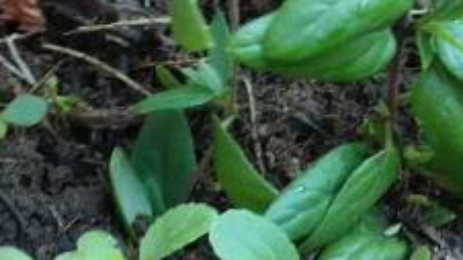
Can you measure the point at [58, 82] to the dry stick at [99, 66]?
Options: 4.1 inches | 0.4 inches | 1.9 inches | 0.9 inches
0.4 inches
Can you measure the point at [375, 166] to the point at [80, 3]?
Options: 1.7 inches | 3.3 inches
3.3 inches
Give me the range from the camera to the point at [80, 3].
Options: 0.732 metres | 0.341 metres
0.341 metres
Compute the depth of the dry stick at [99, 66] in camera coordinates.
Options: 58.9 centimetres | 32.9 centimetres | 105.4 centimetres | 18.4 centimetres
32.9 centimetres
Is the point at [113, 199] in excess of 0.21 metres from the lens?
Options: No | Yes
Yes
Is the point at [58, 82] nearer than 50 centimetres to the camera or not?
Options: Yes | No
Yes
